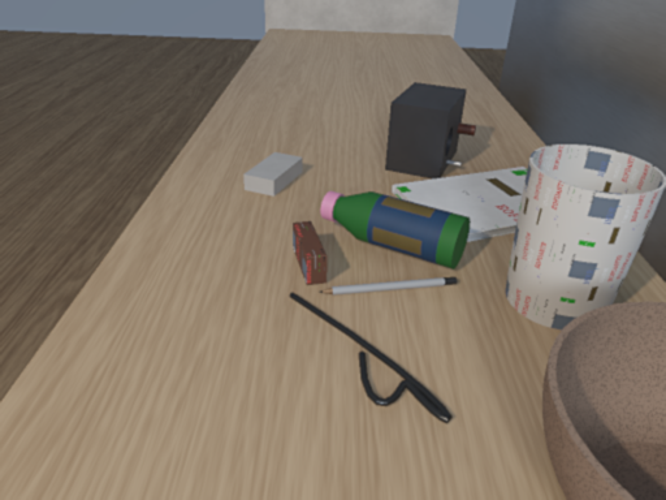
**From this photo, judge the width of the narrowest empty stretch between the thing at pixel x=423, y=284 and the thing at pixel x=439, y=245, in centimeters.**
roughly 1cm

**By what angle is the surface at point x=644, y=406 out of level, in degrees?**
roughly 55°

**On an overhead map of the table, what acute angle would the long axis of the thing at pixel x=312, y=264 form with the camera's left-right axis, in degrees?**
roughly 76°

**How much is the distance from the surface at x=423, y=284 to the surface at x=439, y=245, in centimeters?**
roughly 4cm

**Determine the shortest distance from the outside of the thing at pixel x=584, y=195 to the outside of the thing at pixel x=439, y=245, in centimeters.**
roughly 5cm

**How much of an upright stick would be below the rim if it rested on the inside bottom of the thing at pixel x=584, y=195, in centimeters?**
roughly 12cm

